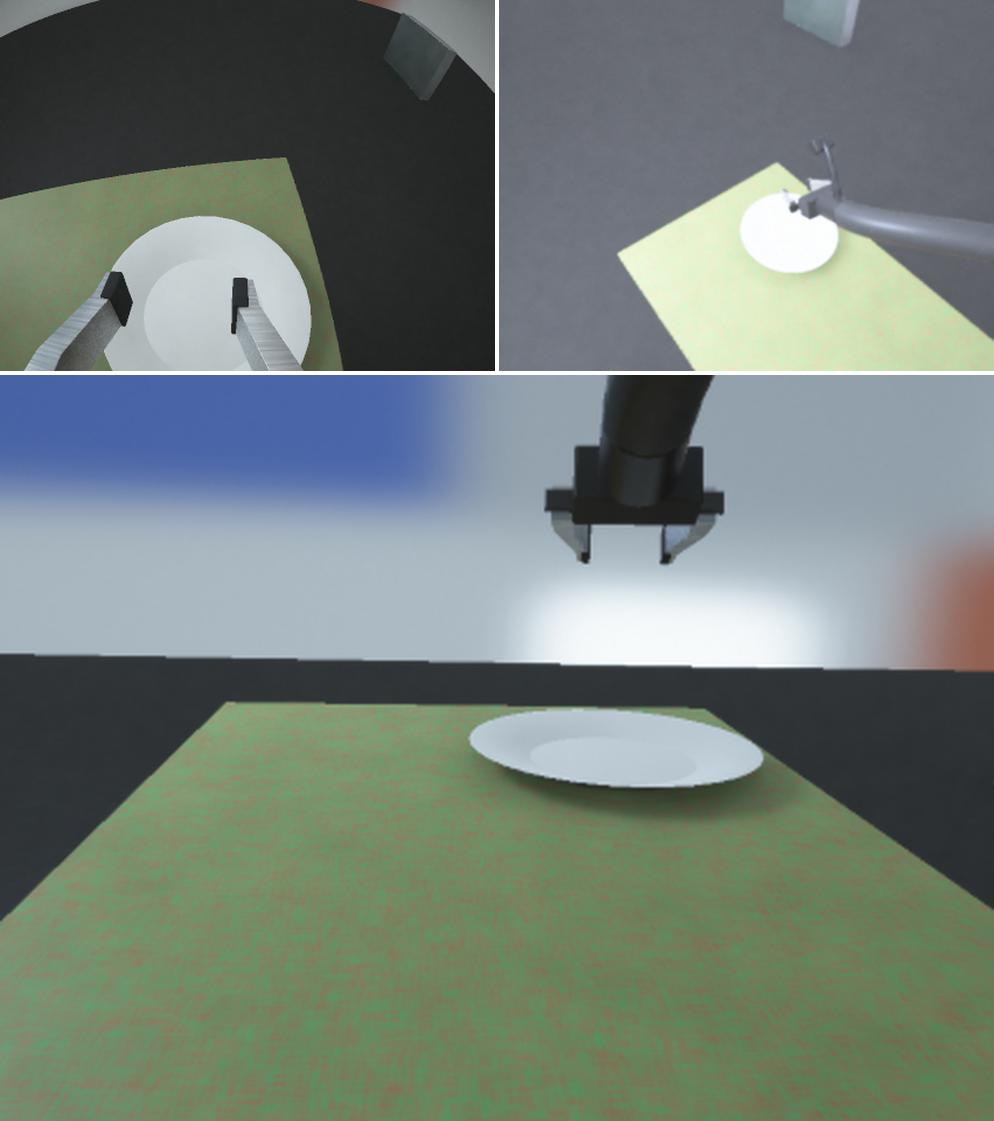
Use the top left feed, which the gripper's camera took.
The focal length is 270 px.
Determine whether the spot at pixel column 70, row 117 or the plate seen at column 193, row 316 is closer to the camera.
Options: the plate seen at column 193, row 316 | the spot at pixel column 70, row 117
the plate seen at column 193, row 316
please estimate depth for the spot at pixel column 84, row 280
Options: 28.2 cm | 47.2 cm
28.2 cm
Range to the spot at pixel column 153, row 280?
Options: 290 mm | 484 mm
290 mm
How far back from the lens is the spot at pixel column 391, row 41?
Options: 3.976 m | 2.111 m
2.111 m
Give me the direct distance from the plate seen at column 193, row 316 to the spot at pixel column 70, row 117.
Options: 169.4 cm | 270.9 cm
169.4 cm
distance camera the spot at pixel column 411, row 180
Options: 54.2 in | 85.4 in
54.2 in
